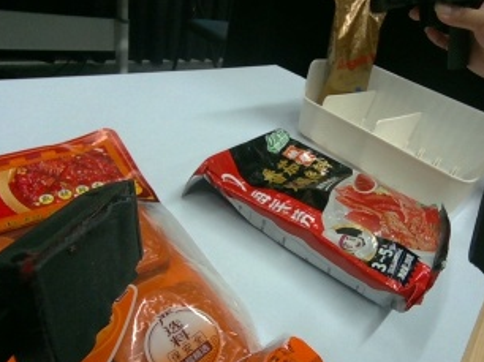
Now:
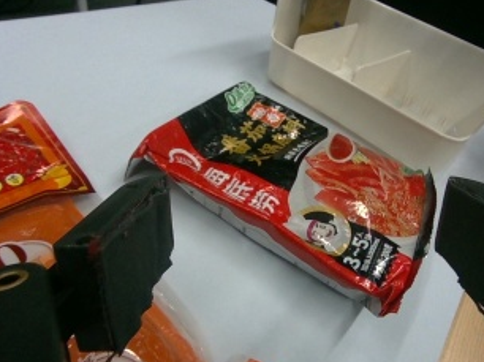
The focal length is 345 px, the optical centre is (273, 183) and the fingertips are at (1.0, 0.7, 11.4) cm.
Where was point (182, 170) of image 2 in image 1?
[234, 189]
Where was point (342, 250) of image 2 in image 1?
[370, 257]
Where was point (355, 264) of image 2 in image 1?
[382, 268]
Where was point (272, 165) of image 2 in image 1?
[307, 192]
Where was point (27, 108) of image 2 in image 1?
[111, 134]
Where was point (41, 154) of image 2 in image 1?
[119, 169]
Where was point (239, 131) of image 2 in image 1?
[277, 167]
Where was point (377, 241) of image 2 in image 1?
[400, 251]
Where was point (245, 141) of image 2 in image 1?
[282, 174]
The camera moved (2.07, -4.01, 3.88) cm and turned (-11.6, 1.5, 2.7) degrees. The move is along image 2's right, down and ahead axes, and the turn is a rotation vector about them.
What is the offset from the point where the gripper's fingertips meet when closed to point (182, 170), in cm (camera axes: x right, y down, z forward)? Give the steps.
Match in image 1: (234, 189)
Lens distortion: small
Without the rotation = (234, 189) rotated by (11.6, -1.5, -2.7) degrees = (223, 120)
Shift in y = 120 - 170 = -50 px
Pixels from centre = 120 - 183 = -63 px
Depth = (focal length * move down - pixels from centre * move ahead) / shift = (345 * (-4.01) - (-63) * 3.88) / (-50) = (-1383.45 - (-244.44)) / (-50) = -1139.01 / (-50) = 22.8 cm
Right of the camera = (x - centre x) * depth / focal length = (182 - 273) * 22.8 / 345 = -6.0 cm
Down from the camera = (y - centre y) * depth / focal length = (170 - 183) * 22.8 / 345 = -0.9 cm
Offset = (right, down, depth) - fingertips = (-6.0, -0.9, 22.8) - (1.0, 0.7, 11.4) = (-7.0, -1.6, 11.4) cm
Would closing now pinch that exact spot? no
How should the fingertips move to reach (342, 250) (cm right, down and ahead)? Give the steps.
Match in image 1: (370, 257)
Lens distortion: small
Without the rotation = (370, 257) rotated by (11.6, -1.5, -2.7) degrees = (360, 182)
Shift in y = 182 - 250 = -68 px
Pixels from centre = 182 - 183 = -1 px
Depth = (focal length * move down - pixels from centre * move ahead) / shift = (345 * (-4.01) - (-1) * 3.88) / (-68) = (-1383.45 - (-3.88)) / (-68) = -1379.57 / (-68) = 20.3 cm
Right of the camera = (x - centre x) * depth / focal length = (342 - 273) * 20.3 / 345 = 4.1 cm
Down from the camera = (y - centre y) * depth / focal length = (250 - 183) * 20.3 / 345 = 3.9 cm
Offset = (right, down, depth) - fingertips = (4.1, 3.9, 20.3) - (1.0, 0.7, 11.4) = (3.1, 3.2, 8.9) cm
Would closing now pinch that exact spot? no
